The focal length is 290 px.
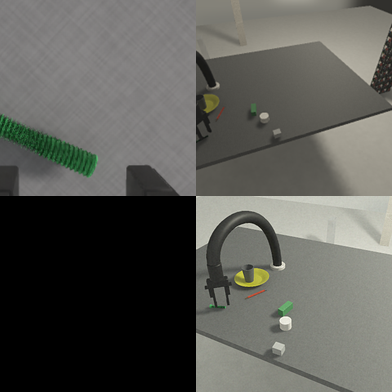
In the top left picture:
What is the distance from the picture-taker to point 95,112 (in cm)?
15.0

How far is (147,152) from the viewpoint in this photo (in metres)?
0.157

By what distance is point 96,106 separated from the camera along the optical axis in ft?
0.491

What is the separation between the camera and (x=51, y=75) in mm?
144

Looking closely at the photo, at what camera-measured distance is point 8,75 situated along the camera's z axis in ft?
0.462

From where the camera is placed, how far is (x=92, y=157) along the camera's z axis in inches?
5.62

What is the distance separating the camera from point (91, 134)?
15.1 centimetres
